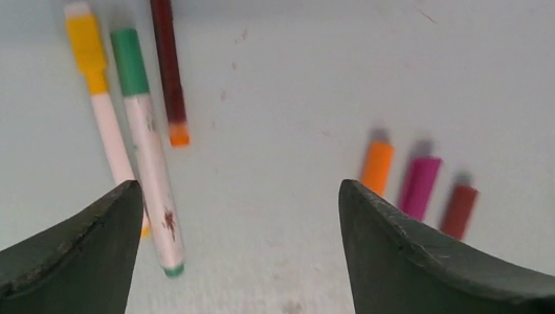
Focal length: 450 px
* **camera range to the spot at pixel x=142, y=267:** 23.0 cm
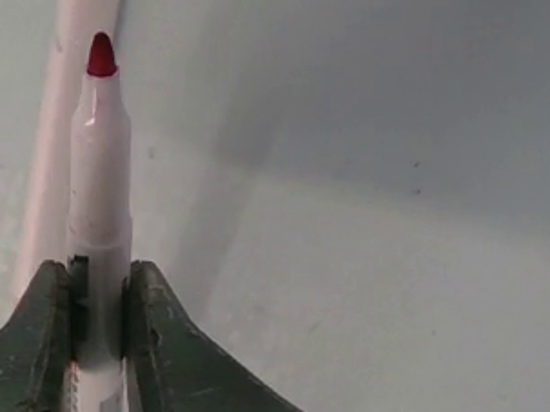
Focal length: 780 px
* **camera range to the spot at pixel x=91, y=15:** 15.4 cm
